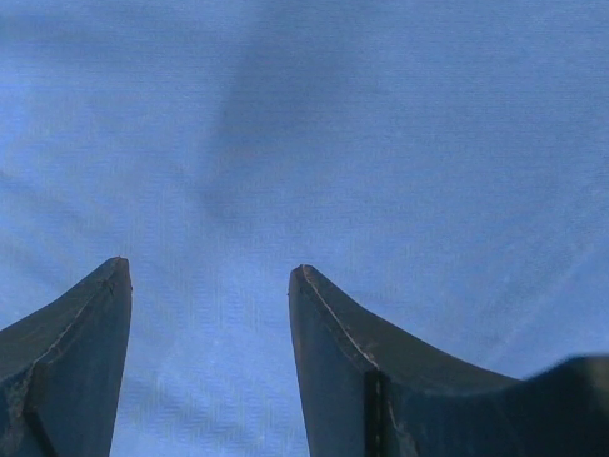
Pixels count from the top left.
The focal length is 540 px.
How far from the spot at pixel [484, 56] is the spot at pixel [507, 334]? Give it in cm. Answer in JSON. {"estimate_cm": 11.5}
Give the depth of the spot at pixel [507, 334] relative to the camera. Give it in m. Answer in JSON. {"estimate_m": 0.244}
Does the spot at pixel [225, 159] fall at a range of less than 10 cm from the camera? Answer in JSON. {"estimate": false}
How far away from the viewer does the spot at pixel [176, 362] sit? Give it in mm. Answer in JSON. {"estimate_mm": 245}
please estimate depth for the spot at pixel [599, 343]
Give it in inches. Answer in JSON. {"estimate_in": 9.7}
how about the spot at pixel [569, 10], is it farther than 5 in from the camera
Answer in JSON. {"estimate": true}
